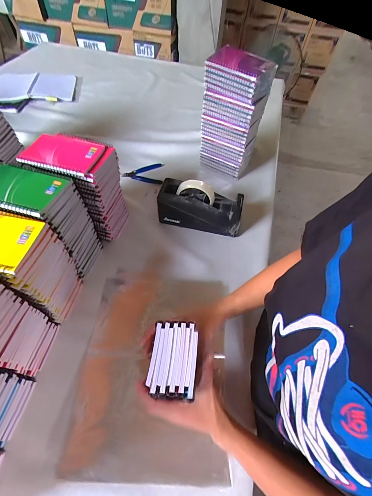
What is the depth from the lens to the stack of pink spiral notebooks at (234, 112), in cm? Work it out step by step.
Opposite edges: (245, 51), (210, 168)
Physical size across the view: about 31.9 cm
Size in the image = sqrt((245 - 210)^2 + (168 - 51)^2) = 122 px
Focal length: about 240 px
Distance from the camera = focal length * physical size / size in the image = 240 * 31.9 / 122 = 62.8 cm
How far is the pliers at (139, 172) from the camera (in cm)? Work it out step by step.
Opposite edges: (122, 177), (160, 180)
Physical size across the view: about 11.5 cm
Size in the image = sqrt((160 - 122)^2 + (180 - 177)^2) = 38 px
Distance from the camera = focal length * physical size / size in the image = 240 * 11.5 / 38 = 72.6 cm
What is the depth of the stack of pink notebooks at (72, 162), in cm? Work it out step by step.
Opposite edges: (36, 139), (125, 223)
Physical size across the view: about 26.9 cm
Size in the image = sqrt((125 - 36)^2 + (223 - 139)^2) = 122 px
Distance from the camera = focal length * physical size / size in the image = 240 * 26.9 / 122 = 52.9 cm
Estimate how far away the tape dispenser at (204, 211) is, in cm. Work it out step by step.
Opposite edges: (157, 196), (241, 213)
Physical size across the view: about 21.0 cm
Size in the image = sqrt((241 - 157)^2 + (213 - 196)^2) = 86 px
Distance from the camera = focal length * physical size / size in the image = 240 * 21.0 / 86 = 58.6 cm
